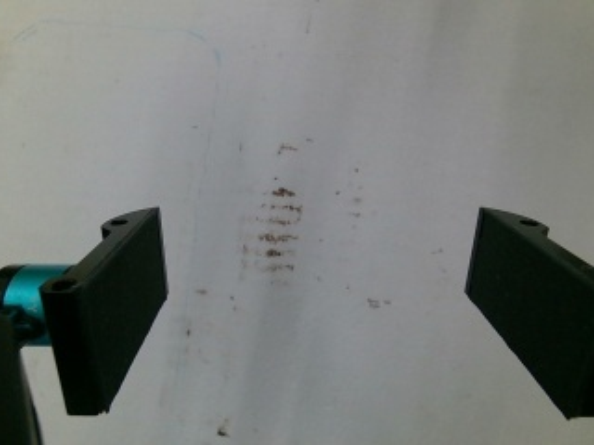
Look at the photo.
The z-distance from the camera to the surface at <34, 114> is 0.311 meters.
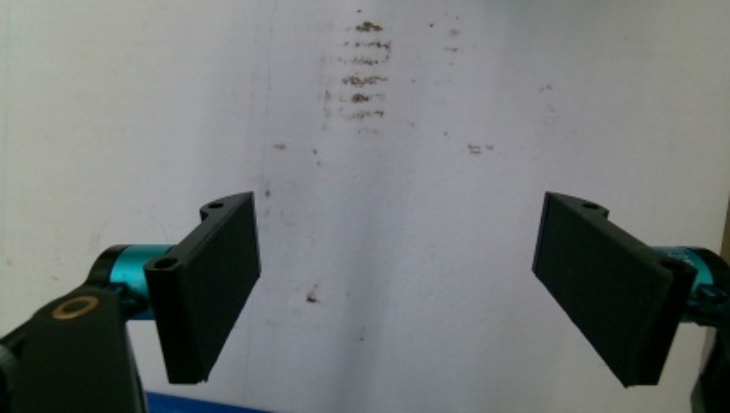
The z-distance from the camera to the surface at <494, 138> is 0.235 meters.
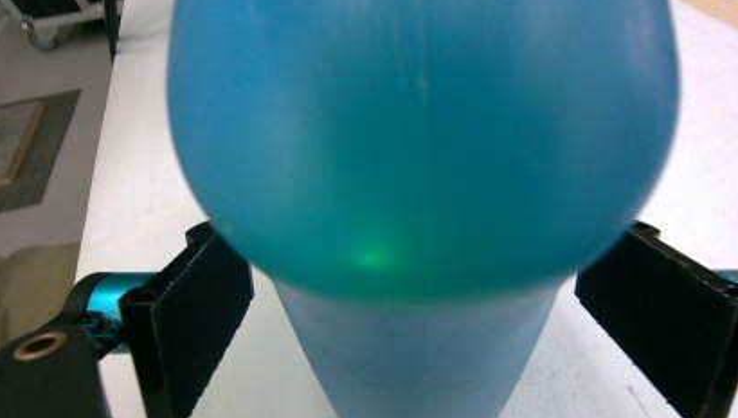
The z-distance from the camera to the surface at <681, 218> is 0.207 meters.
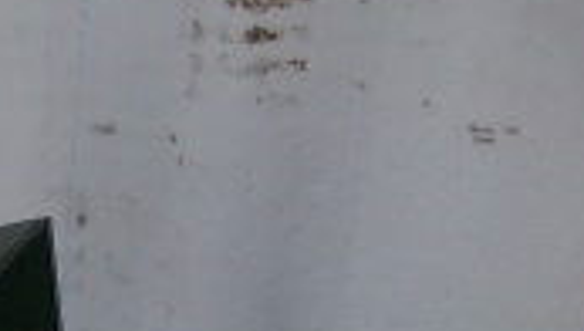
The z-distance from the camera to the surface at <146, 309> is 0.243 meters.
